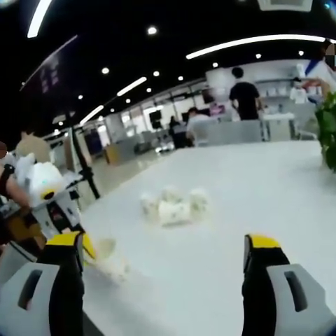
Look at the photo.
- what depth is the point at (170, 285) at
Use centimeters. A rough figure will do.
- Somewhere near 21 cm.
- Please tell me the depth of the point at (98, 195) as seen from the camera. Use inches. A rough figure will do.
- It's roughly 33 in from the lens.
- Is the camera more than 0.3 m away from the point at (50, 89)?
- yes
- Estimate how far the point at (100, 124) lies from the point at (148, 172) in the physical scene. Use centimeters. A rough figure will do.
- ~525 cm
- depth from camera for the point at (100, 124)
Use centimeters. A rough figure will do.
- That's 520 cm.
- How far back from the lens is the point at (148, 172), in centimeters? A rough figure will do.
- About 93 cm from the camera.
